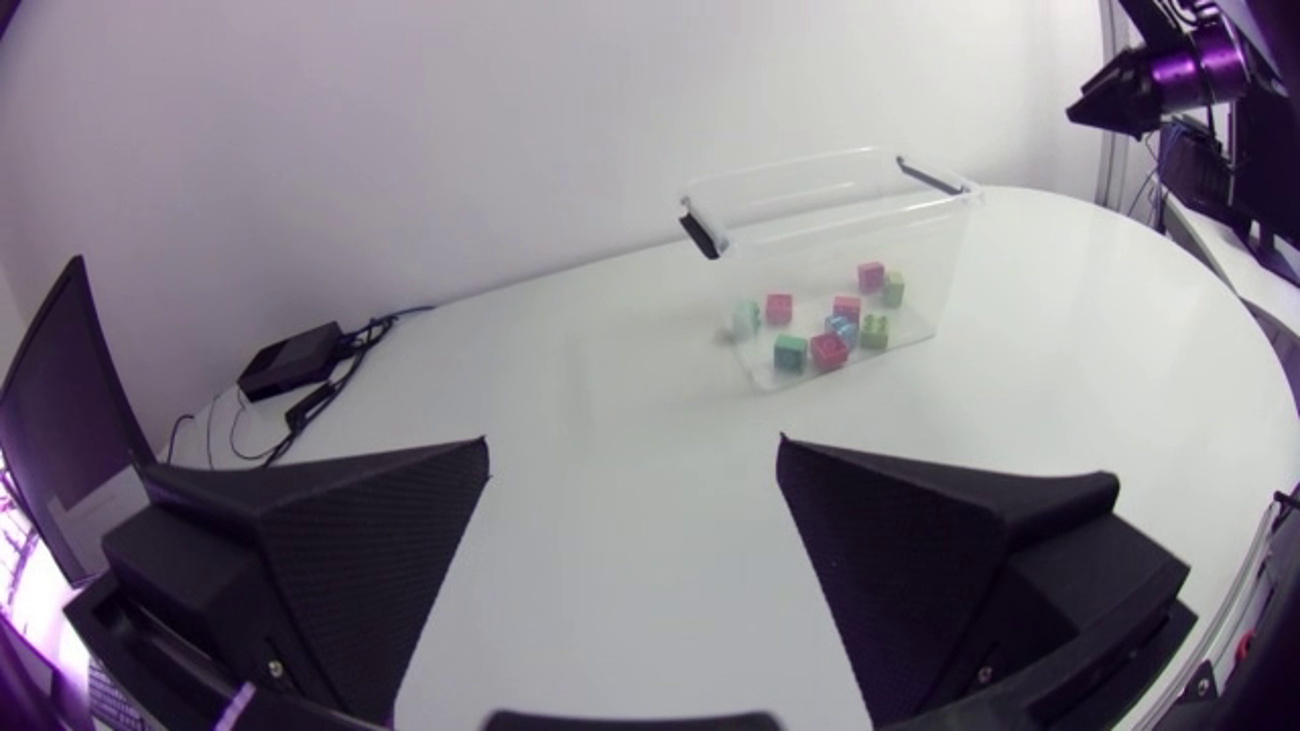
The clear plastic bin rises 17.7 centimetres from the table.
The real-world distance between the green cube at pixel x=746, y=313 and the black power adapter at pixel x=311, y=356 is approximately 70.6 centimetres.
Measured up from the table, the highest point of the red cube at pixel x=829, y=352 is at 4.6 centimetres.
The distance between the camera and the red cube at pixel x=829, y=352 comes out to 42.5 centimetres.
